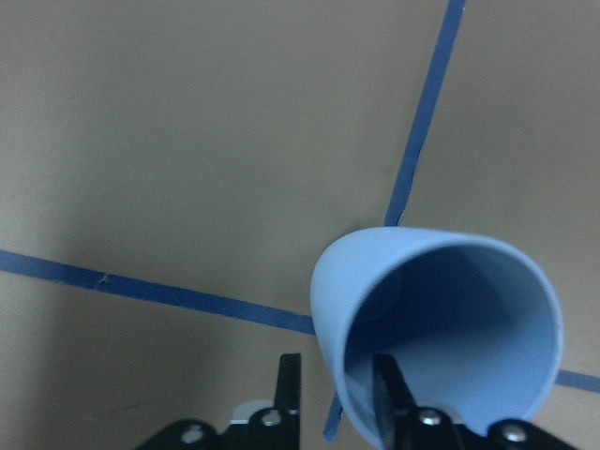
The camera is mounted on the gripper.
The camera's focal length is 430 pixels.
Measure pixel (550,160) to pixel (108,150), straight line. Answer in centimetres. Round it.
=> 24
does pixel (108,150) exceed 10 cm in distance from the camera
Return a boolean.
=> true
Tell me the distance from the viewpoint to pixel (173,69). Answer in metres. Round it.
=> 0.22
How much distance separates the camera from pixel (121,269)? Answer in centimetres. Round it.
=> 22
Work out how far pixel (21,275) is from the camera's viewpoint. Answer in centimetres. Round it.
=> 21
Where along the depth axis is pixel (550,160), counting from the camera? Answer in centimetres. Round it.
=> 25
